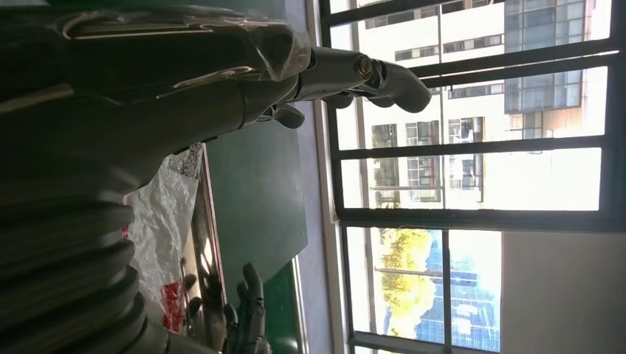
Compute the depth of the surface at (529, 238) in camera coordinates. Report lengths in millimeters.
Roughly 2475 millimeters from the viewpoint.
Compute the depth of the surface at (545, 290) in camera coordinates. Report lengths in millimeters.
Roughly 2420 millimeters from the viewpoint.
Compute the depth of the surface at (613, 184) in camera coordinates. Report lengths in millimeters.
Roughly 2221 millimeters from the viewpoint.
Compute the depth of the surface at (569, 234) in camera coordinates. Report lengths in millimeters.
Roughly 2351 millimeters from the viewpoint.
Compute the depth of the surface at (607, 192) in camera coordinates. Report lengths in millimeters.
Roughly 2244 millimeters from the viewpoint.
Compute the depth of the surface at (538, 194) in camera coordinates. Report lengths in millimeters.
Roughly 2482 millimeters from the viewpoint.
